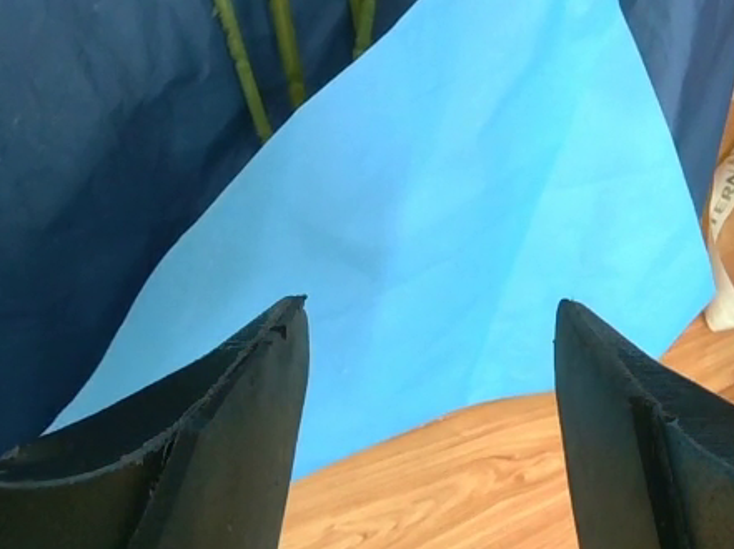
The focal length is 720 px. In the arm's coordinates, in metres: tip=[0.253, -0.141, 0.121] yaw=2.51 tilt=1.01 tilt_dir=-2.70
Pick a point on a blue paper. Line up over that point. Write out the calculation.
Blue paper: pixel (465, 193)
Going straight down, the gripper lands at: (276, 276)
Gap right in the picture ≈ 0.062 m
Gap up in the picture ≈ 0.025 m
Picture right, in the arm's axes = (cos(yaw), sin(yaw)) = (cos(2.51), sin(2.51)) = (-0.807, 0.590)
Picture up, in the arm's axes = (-sin(yaw), cos(yaw)) = (-0.590, -0.807)
Move = gap right · picture right + gap up · picture up = 0.062 · (-0.807, 0.590) + 0.025 · (-0.590, -0.807) = (-0.065, 0.016) m
Target = tip + move = (0.253, -0.141) + (-0.065, 0.016) = (0.188, -0.125) m
Distance to move = √((-0.065)² + 0.016²) = 0.067 m
Lined up before moving (within 0.02 m)? 0.067 ≥ 0.02, so no
